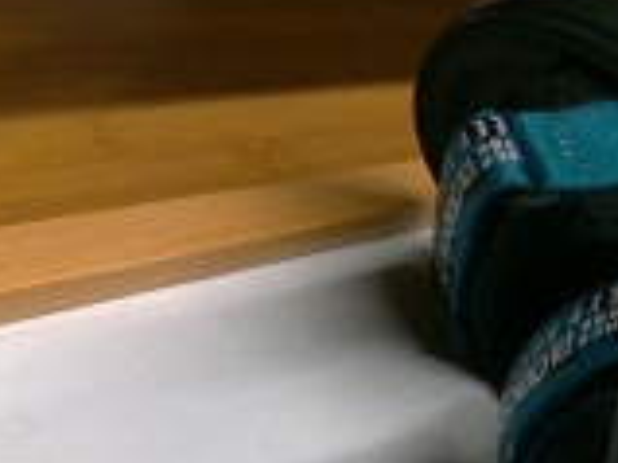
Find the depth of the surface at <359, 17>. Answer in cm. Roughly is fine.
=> 37
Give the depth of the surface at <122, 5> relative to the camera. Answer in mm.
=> 307
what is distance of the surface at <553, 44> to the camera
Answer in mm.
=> 186
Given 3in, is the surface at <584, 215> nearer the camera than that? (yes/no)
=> No.
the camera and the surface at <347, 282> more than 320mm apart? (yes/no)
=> No.
